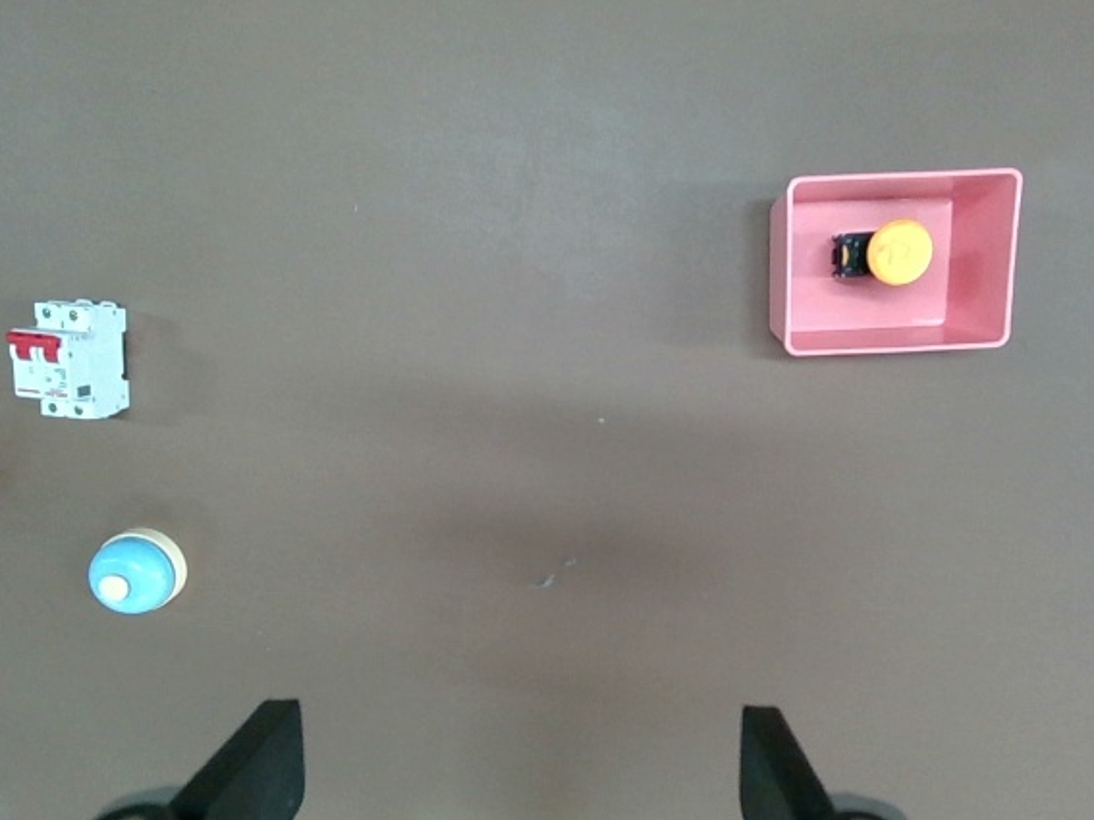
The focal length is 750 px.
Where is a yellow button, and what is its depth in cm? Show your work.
Position in the image: (902, 247)
Opposite edges: (875, 277), (924, 228)
Size in the image = √((924 − 875)² + (277 − 228)²) = 69 px
True size ≈ 4.1 cm
Depth = focal length × true size / size in the image = 750 × 4.1 / 69 = 44.6 cm
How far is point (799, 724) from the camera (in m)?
0.615
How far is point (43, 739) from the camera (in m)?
0.618
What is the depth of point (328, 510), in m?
0.571
